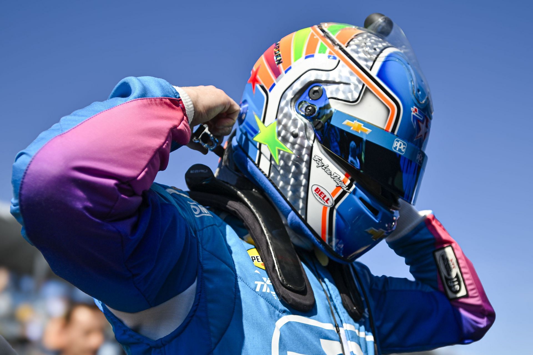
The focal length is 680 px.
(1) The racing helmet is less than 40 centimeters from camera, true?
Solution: nope
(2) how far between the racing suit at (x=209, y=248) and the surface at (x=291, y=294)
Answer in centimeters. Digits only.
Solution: 11.2
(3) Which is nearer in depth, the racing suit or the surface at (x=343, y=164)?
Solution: racing suit
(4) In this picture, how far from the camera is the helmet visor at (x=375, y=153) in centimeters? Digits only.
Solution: 88.2
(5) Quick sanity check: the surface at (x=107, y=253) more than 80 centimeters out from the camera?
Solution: nope
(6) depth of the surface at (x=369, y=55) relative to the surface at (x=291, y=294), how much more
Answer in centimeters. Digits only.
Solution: 13.9
